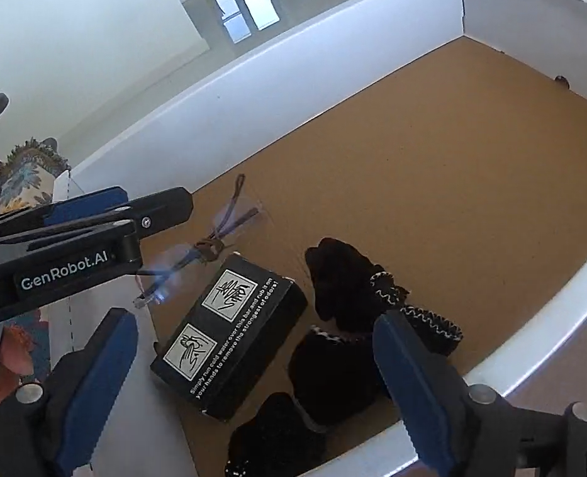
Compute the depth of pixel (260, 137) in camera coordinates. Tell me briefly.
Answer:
The distance from the camera to pixel (260, 137) is 34.9 cm.
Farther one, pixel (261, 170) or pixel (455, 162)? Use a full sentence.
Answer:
Checking pixel (261, 170) against pixel (455, 162), the farther from the camera turns out to be pixel (261, 170).
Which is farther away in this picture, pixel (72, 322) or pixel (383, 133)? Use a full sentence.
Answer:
Out of pixel (72, 322) and pixel (383, 133), the one further from the camera is pixel (383, 133).
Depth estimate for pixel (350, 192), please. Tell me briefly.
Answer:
Pixel (350, 192) appears at a camera distance of 30.4 cm.
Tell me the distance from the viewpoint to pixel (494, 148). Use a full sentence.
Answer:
The distance between the camera and pixel (494, 148) comes out to 27.9 cm.
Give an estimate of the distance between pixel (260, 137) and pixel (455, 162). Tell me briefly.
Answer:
The distance of pixel (260, 137) from pixel (455, 162) is about 17.5 cm.
